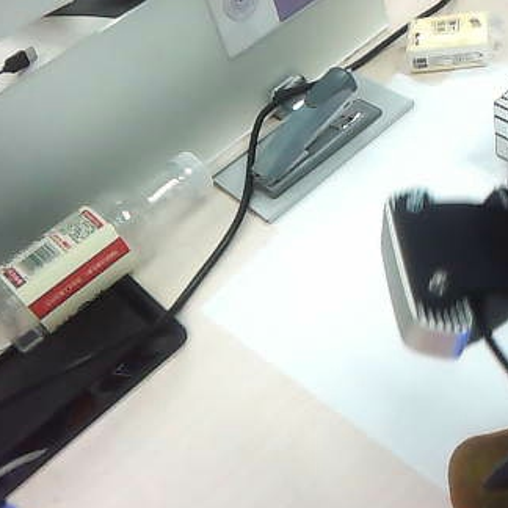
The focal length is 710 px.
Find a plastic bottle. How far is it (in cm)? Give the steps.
Location: (110, 235)
Edge pixels: (73, 212), (122, 275)
Size in pixels = sqrt((122 - 73)^2 + (275 - 212)^2) = 80 px
True size: about 6.2 cm
Depth = focal length * true size / size in pixels = 710 * 6.2 / 80 = 55.0 cm
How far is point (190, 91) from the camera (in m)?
0.616
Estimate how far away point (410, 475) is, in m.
0.440
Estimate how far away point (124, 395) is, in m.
0.520
